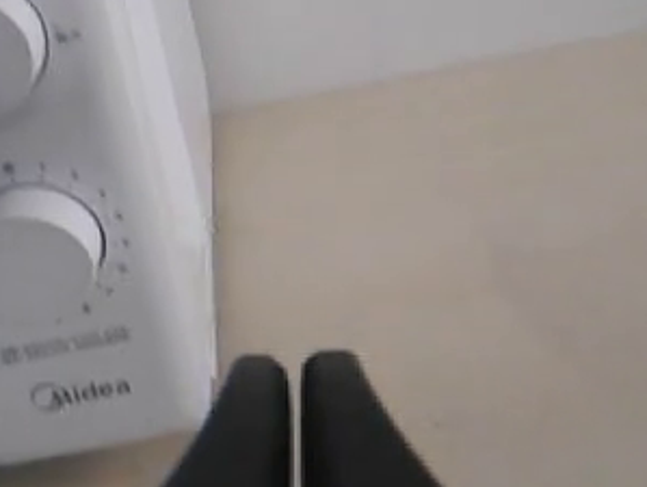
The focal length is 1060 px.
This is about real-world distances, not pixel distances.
| pixel (x=63, y=102) → pixel (x=87, y=94) length | 0.3 in |
| lens-to-pixel (x=228, y=76) distance | 27.2 in |
| pixel (x=531, y=61) distance from lens | 27.7 in |
| pixel (x=63, y=102) range from camera | 13.1 in |
| pixel (x=87, y=94) depth value | 13.0 in |
| pixel (x=174, y=14) distance to camera | 19.6 in |
| viewer distance to pixel (x=492, y=321) | 18.6 in |
| pixel (x=299, y=150) depth (from camera) | 25.5 in |
